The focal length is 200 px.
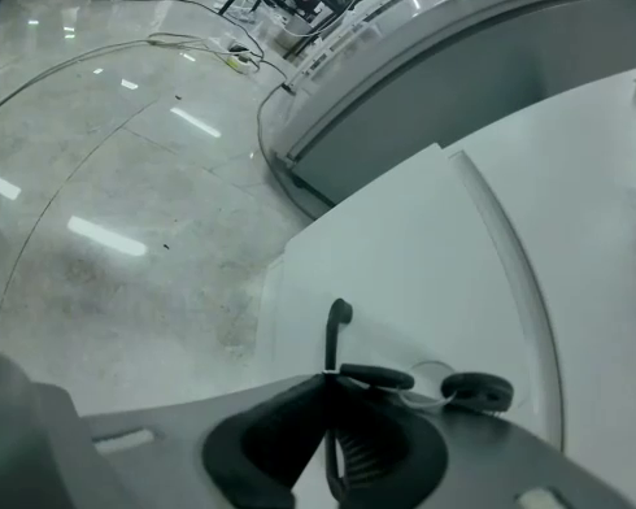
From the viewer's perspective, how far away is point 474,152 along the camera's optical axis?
105mm

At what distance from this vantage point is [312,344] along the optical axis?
14.4 cm

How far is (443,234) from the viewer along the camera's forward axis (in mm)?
109

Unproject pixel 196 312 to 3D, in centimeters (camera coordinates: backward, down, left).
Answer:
(-21.1, 6.6, 14.7)

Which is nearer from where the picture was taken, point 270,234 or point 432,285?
point 432,285

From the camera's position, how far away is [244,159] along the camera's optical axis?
1.203ft

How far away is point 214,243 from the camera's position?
26.3 centimetres

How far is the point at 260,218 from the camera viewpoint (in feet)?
1.105

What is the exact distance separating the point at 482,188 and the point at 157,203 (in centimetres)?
33.8

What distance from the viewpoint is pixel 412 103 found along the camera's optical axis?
258 mm

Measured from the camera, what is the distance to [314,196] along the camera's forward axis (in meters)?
0.477

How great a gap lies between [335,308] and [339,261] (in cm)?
4.3

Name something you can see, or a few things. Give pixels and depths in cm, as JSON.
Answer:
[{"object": "bottom drawer", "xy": [410, 273], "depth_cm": 11.4}]

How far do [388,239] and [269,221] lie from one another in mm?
260

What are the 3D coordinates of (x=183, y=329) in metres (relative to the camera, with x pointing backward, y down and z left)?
(-0.193, 0.081, 0.156)

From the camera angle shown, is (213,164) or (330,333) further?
(213,164)

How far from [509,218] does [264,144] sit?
47.4 centimetres

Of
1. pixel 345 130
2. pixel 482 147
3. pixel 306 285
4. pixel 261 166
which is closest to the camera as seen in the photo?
pixel 482 147
